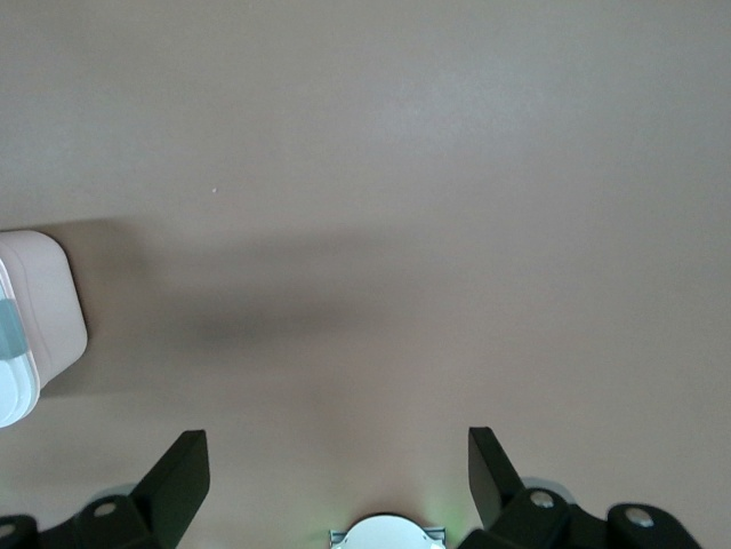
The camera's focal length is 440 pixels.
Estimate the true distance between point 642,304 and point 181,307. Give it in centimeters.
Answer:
64.4 centimeters
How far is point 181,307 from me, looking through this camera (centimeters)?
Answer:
63.0 centimeters
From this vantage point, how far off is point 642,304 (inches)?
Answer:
23.6 inches
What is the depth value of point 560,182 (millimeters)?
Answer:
565 millimeters
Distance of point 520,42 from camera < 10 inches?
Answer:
No
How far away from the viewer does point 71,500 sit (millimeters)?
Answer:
724 millimeters
